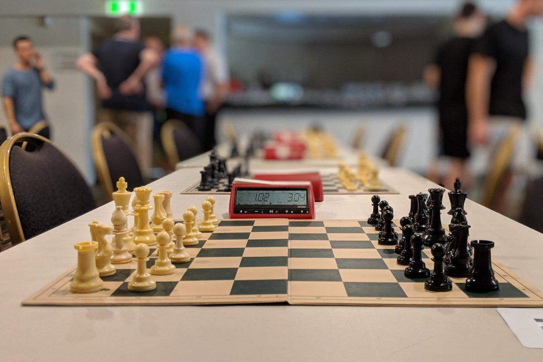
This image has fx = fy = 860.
<question>Give the range difference of the point at (26,221) relative to the point at (162,298). Report lengths in metres.</question>
<answer>0.44 m</answer>
<question>What's the range from the camera to the chessboard seen at (327,188)? Report lengths in metres.</question>
<answer>1.99 m</answer>
<question>How far does the camera sit from the point at (24,203)? Report lengths in metres.</question>
<answer>1.64 m</answer>
